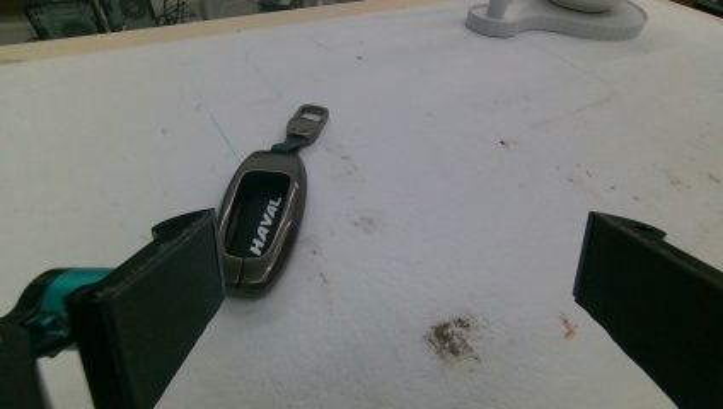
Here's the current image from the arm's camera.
Question: Which has the lower depth value, the spot at pixel (111, 67) or the key fob at (261, 224)?
Answer: the key fob at (261, 224)

Question: Next: the spot at pixel (116, 111) or the spot at pixel (234, 218), which is closer to the camera?
Answer: the spot at pixel (234, 218)

Question: In terms of depth, which comes first from the camera: the spot at pixel (358, 225) or the spot at pixel (229, 34)?
Answer: the spot at pixel (358, 225)

